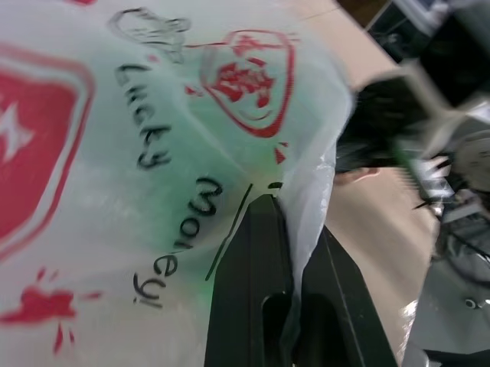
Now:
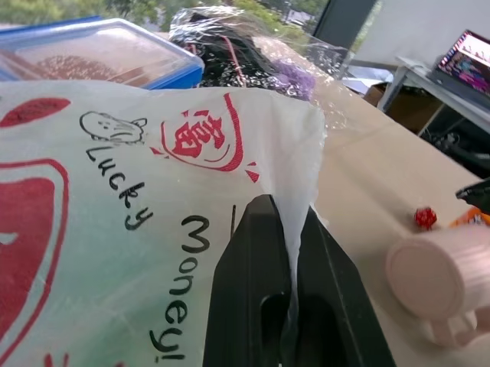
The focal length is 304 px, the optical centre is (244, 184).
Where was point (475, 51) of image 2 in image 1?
out of view
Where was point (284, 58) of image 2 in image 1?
out of view
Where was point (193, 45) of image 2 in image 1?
out of view
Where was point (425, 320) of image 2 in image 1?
hidden
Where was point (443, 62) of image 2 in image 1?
out of view
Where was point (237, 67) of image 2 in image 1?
out of view
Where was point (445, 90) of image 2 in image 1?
out of view
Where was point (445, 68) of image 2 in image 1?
out of view
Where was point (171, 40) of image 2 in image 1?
out of view
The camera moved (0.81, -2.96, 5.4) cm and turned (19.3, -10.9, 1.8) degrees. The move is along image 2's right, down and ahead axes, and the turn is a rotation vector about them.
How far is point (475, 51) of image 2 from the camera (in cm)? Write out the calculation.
In image 1: out of view, so can't triangulate
Depth by eye ≈ 127.0 cm
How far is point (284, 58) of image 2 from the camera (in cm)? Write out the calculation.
In image 1: out of view, so can't triangulate
Depth by eye ≈ 53.7 cm
